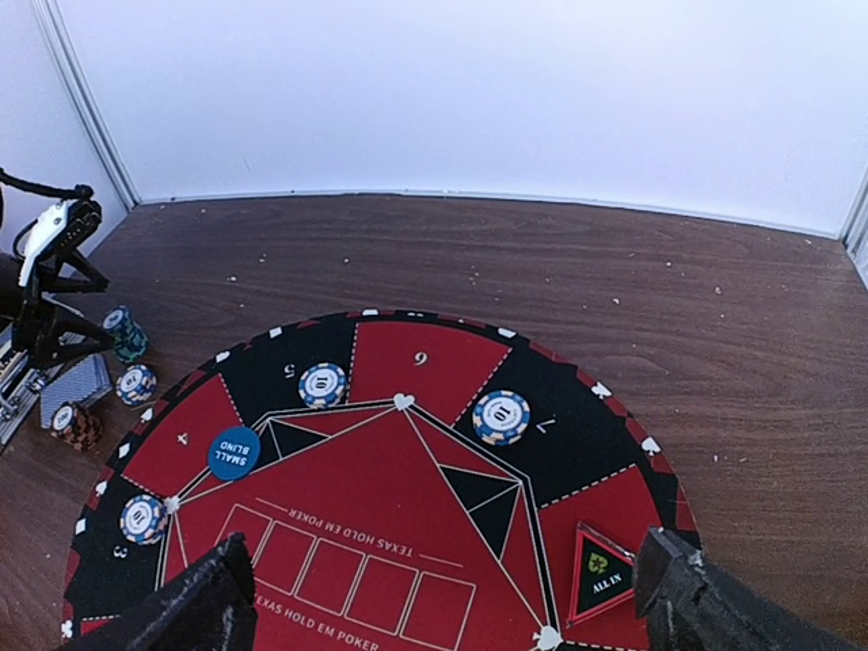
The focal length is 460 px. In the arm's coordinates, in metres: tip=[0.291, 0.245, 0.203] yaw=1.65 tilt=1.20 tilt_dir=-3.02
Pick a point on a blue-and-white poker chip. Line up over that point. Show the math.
Blue-and-white poker chip: pixel (502, 414)
Going straight down, the gripper lands at: (486, 640)
Error right in the image ≈ 0.021 m
Error up in the image ≈ 0.156 m
Image right, in the arm's axes = (cos(yaw), sin(yaw)) = (cos(1.65), sin(1.65)) = (-0.079, 0.997)
Image up, in the arm's axes = (-sin(yaw), cos(yaw)) = (-0.997, -0.079)
Move = error right · image right + error up · image up = 0.021 · (-0.079, 0.997) + 0.156 · (-0.997, -0.079) = (-0.157, 0.009) m
Target = tip + move = (0.291, 0.245) + (-0.157, 0.009) = (0.134, 0.254) m
Length of the move = √((-0.157)² + 0.009²) = 0.157 m
Lined up to begin with (within 0.02 m)? 0.157 ≥ 0.02, so no
